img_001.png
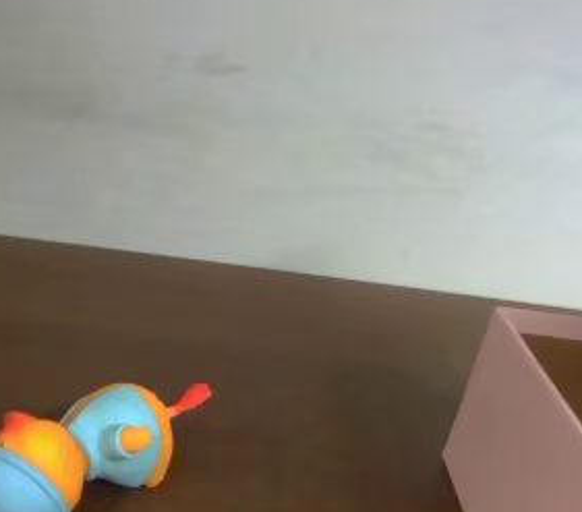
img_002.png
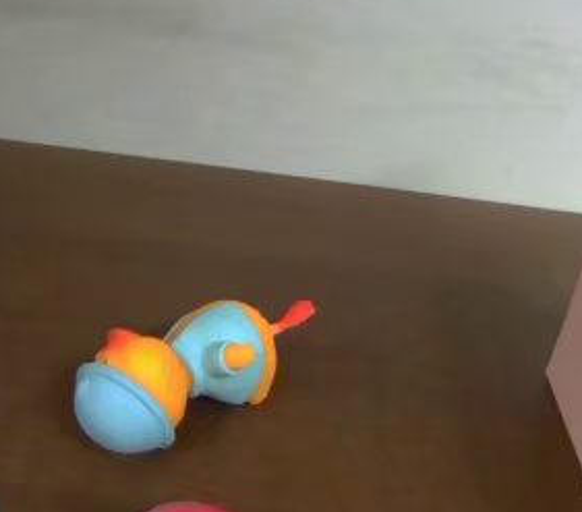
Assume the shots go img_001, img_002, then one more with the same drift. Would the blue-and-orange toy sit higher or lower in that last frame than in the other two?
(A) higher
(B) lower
(A) higher
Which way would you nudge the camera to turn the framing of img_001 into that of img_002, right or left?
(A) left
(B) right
(A) left
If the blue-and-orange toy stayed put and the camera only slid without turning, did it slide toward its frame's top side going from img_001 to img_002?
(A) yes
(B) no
(B) no
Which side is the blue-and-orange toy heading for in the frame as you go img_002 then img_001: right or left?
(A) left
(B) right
(A) left
